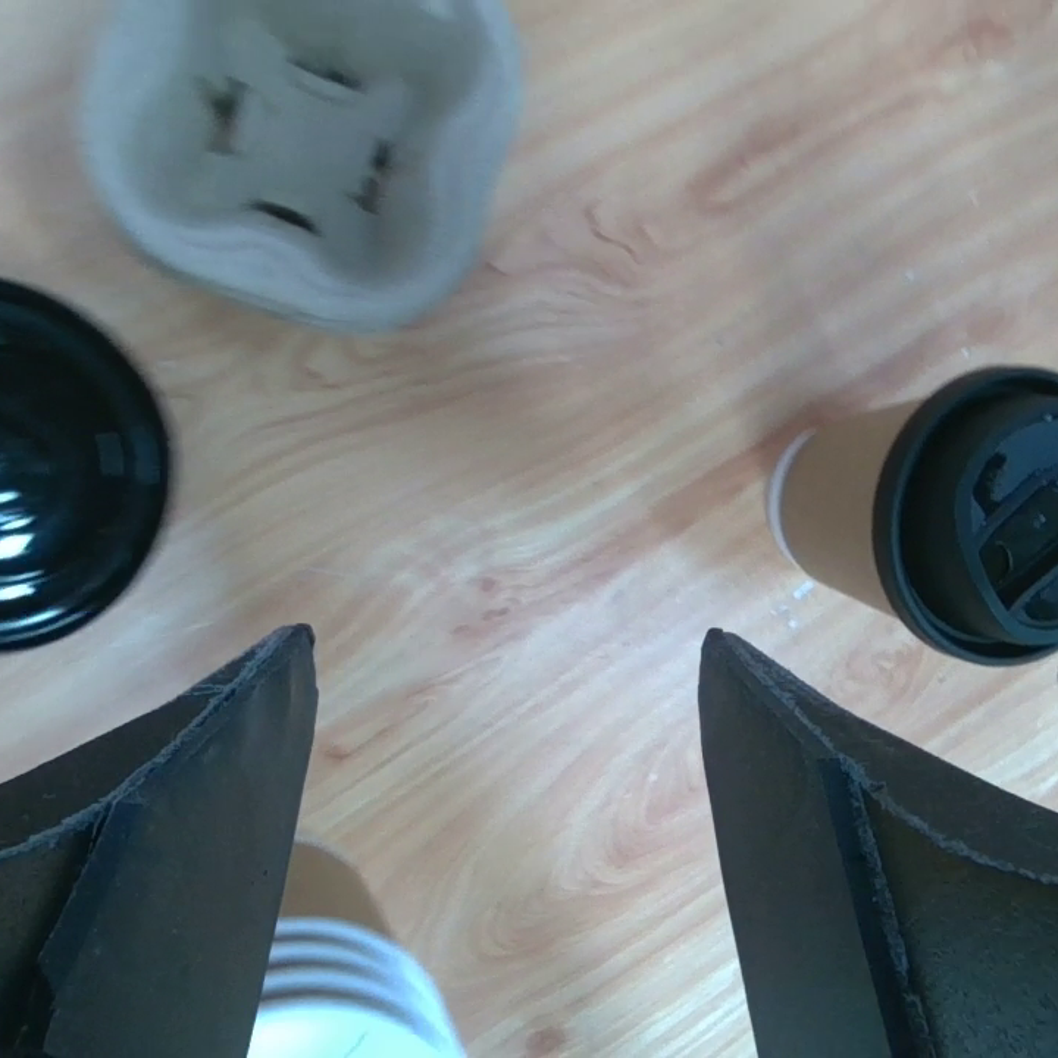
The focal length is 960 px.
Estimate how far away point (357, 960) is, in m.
0.23
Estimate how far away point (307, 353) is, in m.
0.32
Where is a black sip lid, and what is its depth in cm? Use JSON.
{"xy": [1008, 460], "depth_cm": 26.4}
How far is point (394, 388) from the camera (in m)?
0.32
